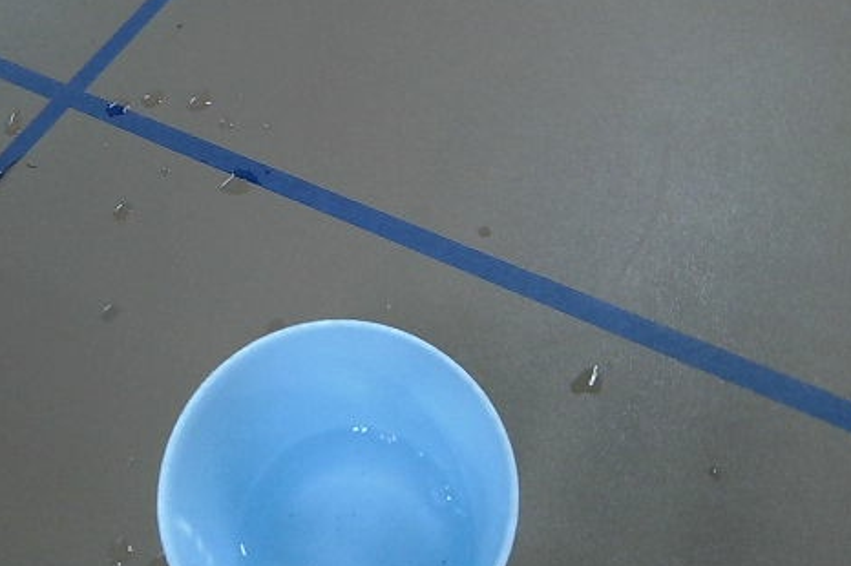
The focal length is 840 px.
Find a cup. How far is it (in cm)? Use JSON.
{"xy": [336, 504], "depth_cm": 24.8}
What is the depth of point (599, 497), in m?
0.250
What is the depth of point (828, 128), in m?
0.313
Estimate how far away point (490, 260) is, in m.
0.298
